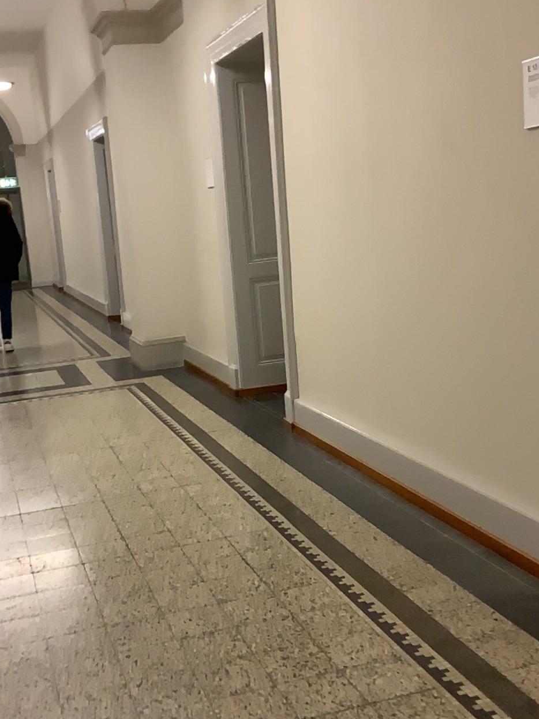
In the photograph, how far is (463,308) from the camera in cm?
358

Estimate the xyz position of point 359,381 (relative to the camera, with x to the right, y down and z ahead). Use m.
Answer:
(0.45, 0.11, 4.62)

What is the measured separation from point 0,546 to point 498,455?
2105mm

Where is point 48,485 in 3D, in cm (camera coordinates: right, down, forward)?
(-116, 66, 477)

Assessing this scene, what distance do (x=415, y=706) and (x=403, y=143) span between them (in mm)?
2305

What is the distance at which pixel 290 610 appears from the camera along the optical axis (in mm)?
3131

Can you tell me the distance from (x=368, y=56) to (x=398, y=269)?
0.95 metres

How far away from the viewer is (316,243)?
4.83 m

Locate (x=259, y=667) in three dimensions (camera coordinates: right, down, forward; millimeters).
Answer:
(-28, 922, 2762)

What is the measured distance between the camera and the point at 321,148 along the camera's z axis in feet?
15.4

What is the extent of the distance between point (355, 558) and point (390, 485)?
88 centimetres

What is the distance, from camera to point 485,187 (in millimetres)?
3338

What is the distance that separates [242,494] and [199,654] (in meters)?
1.55

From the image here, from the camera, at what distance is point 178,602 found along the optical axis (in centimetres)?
325

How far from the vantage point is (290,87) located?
4965mm

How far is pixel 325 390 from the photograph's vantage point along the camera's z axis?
500 centimetres

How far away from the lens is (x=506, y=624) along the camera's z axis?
2907mm
